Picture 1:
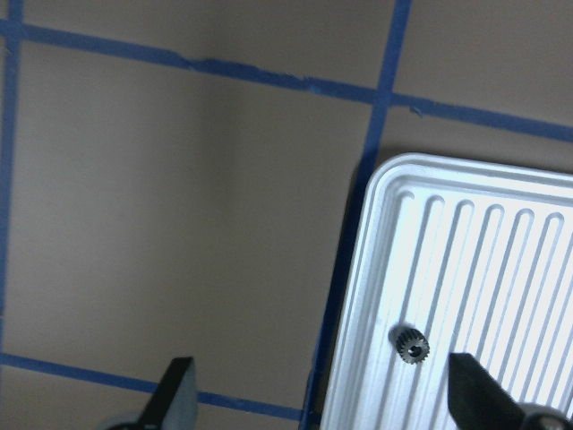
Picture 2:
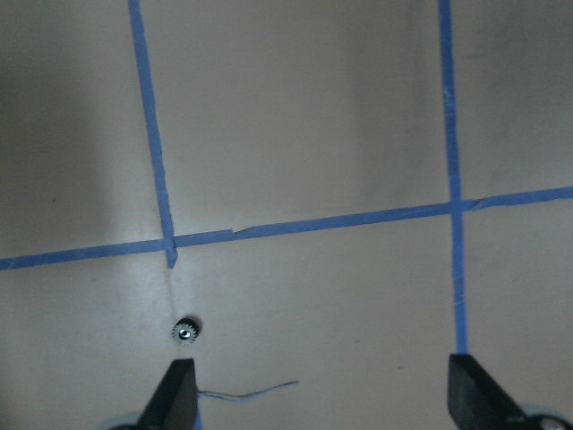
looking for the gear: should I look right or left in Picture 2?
left
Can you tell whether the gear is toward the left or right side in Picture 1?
right
